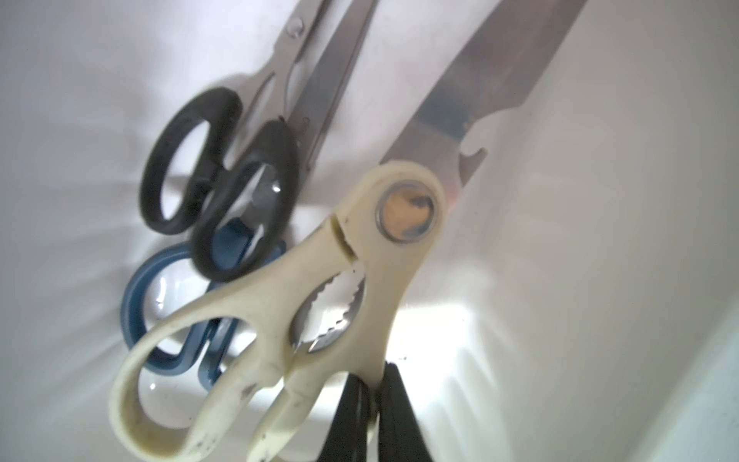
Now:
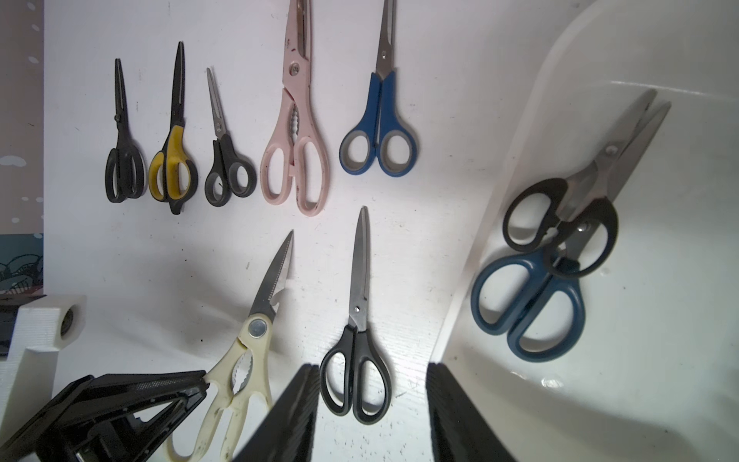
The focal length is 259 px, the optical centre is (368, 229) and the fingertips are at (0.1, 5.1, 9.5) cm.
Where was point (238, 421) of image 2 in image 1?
out of view
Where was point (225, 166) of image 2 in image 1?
out of view
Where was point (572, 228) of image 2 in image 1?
[239, 184]
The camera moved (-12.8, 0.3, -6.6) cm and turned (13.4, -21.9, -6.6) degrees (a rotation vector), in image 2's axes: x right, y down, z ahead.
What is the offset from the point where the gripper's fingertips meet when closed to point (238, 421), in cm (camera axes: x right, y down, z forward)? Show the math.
Same point in image 1: out of view, so can't triangulate
Estimated depth ≈ 22.6 cm
Right of the camera ≈ -11.3 cm
Down from the camera ≈ 15.7 cm
Offset = (right, down, depth) − fingertips = (-11.3, 15.7, 22.6) − (0.1, 5.1, 9.5) = (-11.4, 10.6, 13.1) cm
If I closed now, would that point be between the fingertips? no
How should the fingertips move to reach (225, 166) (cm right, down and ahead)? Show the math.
Same point in image 1: out of view, so can't triangulate
Estimated depth ≈ 26.6 cm
Right of the camera ≈ -14.7 cm
Down from the camera ≈ -6.0 cm
Offset = (right, down, depth) − fingertips = (-14.7, -6.0, 26.6) − (0.1, 5.1, 9.5) = (-14.8, -11.1, 17.1) cm
If I closed now, would that point be between the fingertips? no
